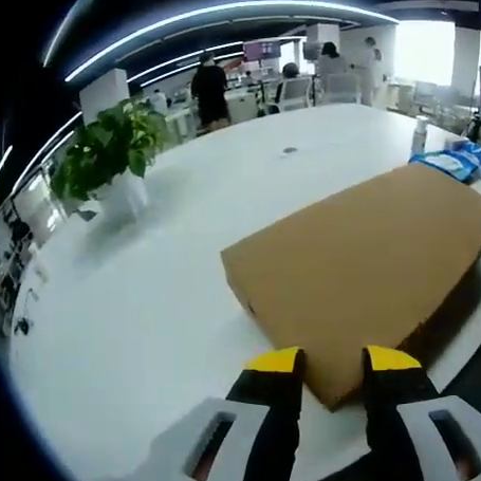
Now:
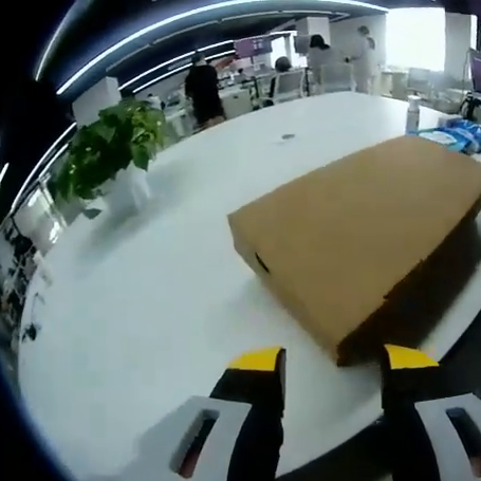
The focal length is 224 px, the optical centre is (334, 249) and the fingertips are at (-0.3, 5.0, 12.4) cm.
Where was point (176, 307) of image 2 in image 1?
[168, 330]
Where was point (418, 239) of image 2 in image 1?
[420, 290]
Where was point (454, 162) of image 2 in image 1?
[461, 197]
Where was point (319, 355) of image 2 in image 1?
[312, 398]
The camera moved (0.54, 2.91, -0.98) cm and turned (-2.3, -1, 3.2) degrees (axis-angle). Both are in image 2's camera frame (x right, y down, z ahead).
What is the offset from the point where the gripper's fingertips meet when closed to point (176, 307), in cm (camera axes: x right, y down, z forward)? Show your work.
Match in image 1: (168, 330)
Lens distortion: too large to triangulate
Depth by eye ≈ 23.0 cm
Right of the camera ≈ -20.5 cm
Down from the camera ≈ 7.5 cm
Offset = (right, down, depth) − fingertips = (-20.5, 7.5, 23.0) − (-0.3, 5.0, 12.4) = (-20.2, 2.5, 10.6) cm
Between the fingers? no
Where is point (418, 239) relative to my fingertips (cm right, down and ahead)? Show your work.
Match in image 1: (420, 290)
Lens distortion: too large to triangulate
Depth by eye ≈ 16.5 cm
Right of the camera ≈ 6.5 cm
Down from the camera ≈ -0.8 cm
Offset = (right, down, depth) − fingertips = (6.5, -0.8, 16.5) − (-0.3, 5.0, 12.4) = (6.8, -5.8, 4.1) cm
Between the fingers? no
